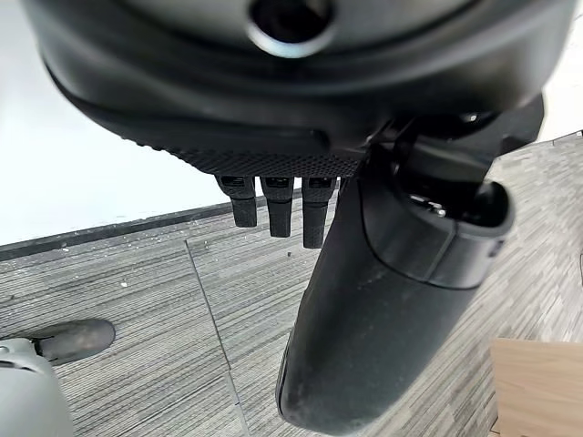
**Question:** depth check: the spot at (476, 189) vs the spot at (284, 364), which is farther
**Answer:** The spot at (284, 364).

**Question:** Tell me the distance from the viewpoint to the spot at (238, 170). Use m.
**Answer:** 0.084 m.

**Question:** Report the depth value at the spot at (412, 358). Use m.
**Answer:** 0.068 m.

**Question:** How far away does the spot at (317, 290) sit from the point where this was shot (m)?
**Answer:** 0.074 m.

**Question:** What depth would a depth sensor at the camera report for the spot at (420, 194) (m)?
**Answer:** 0.060 m.

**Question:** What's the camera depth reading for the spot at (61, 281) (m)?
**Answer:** 0.470 m.

